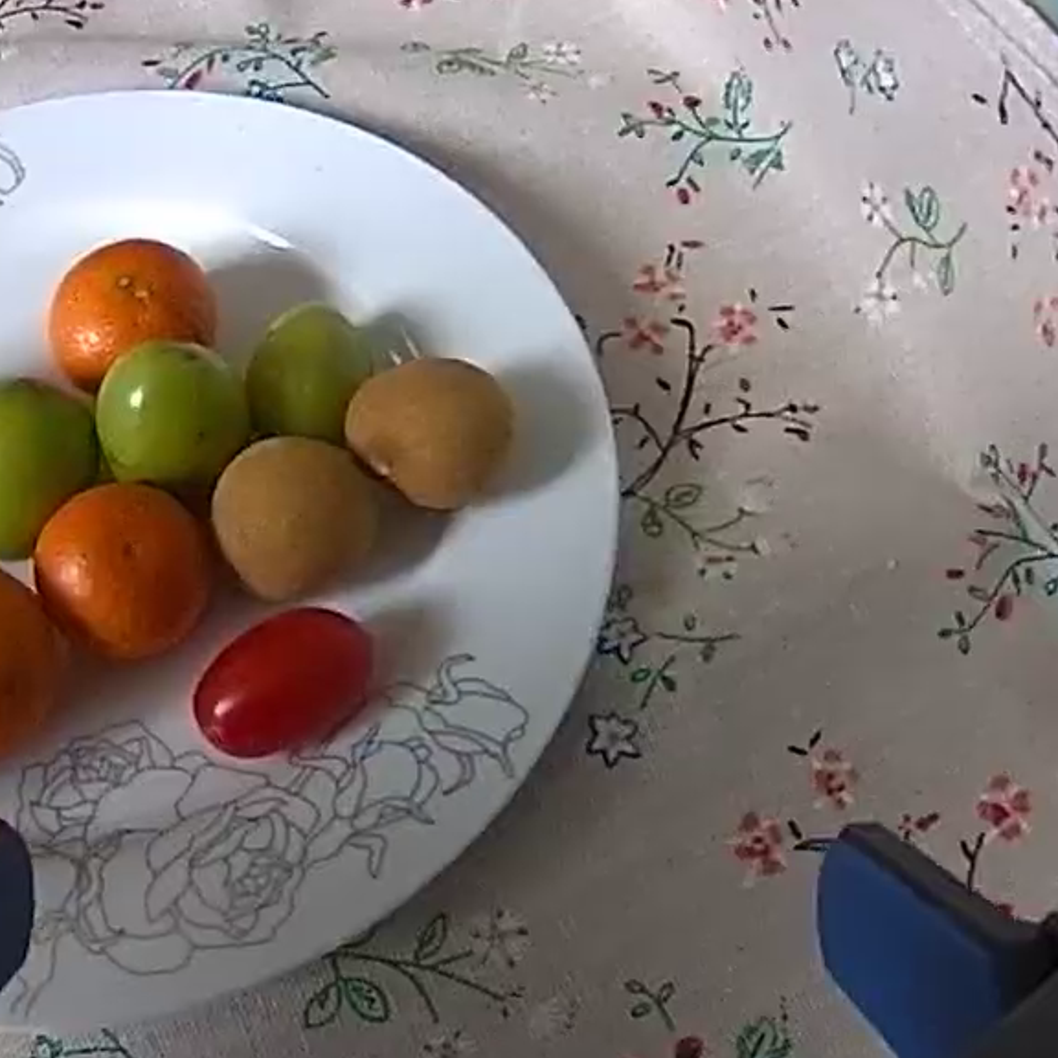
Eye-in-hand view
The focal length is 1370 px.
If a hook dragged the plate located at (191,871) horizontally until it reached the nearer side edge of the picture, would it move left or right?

left

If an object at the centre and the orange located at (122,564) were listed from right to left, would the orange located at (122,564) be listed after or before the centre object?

after

